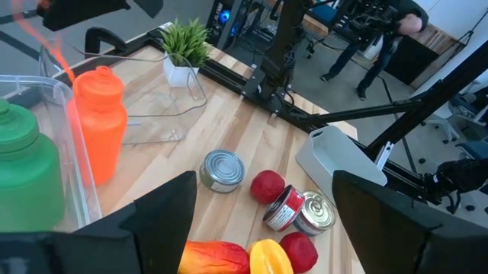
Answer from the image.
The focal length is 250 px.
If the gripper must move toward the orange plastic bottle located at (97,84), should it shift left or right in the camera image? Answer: left
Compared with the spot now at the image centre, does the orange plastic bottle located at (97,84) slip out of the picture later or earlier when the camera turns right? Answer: earlier
